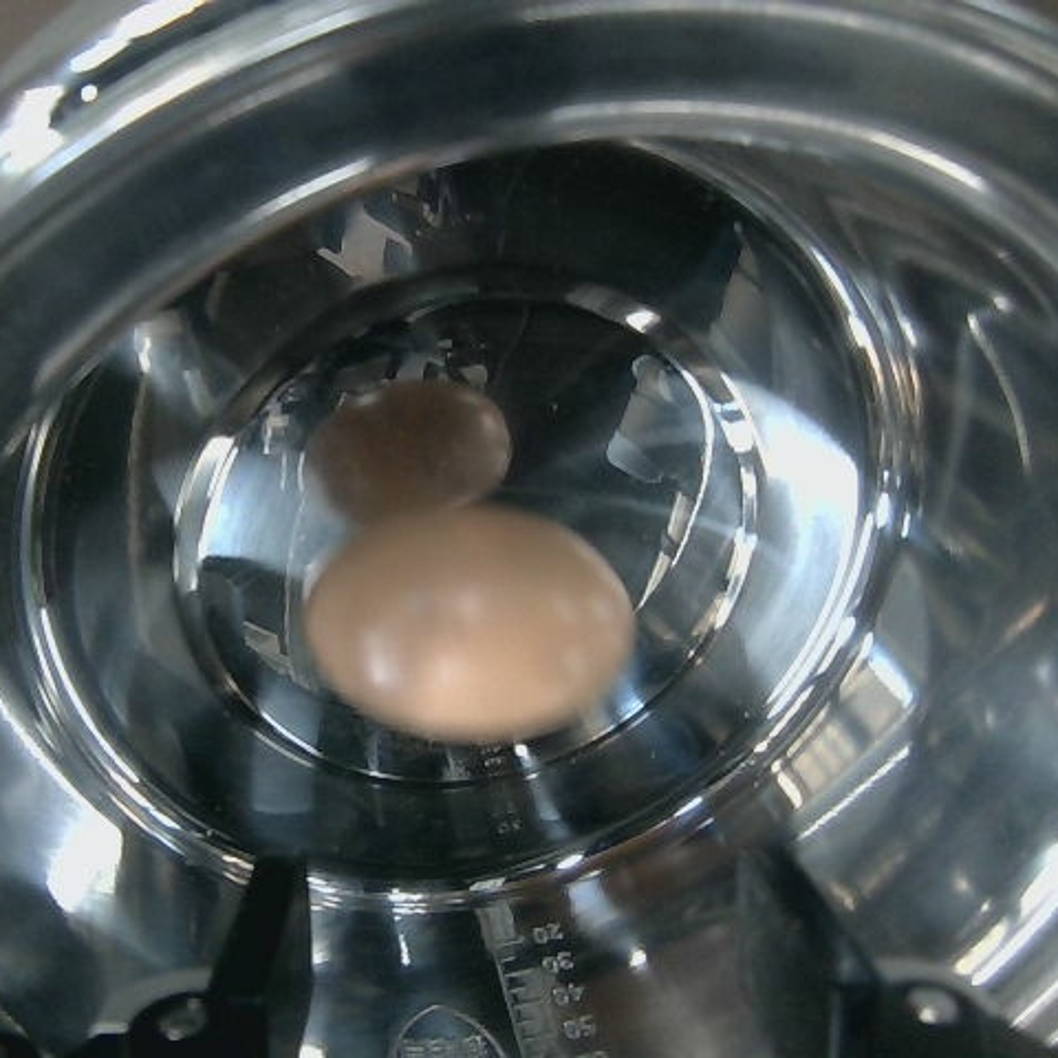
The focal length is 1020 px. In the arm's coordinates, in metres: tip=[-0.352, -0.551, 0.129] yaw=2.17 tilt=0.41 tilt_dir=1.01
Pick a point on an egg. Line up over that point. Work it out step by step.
Egg: at (474, 622)
Where the gripper would land: (455, 693)
Error right in the picture ≈ 0.006 m
Error up in the picture ≈ 0.010 m
Picture right, in the arm's axes = (cos(yaw), sin(yaw)) = (cos(2.17), sin(2.17)) = (-0.564, 0.826)
Picture up, in the arm's axes = (-sin(yaw), cos(yaw)) = (-0.826, -0.564)
Move = error right × picture right + error up × picture up = 0.006 × (-0.564, 0.826) + 0.010 × (-0.826, -0.564) = (-0.012, -0.001) m
Goal = tip + move = (-0.352, -0.551) + (-0.012, -0.001) = (-0.364, -0.552) m
Distance to move = √((-0.012)² + (-0.001)²) = 0.012 m
Lined up before moving (within 0.02 m)? 0.012 < 0.02, so yes
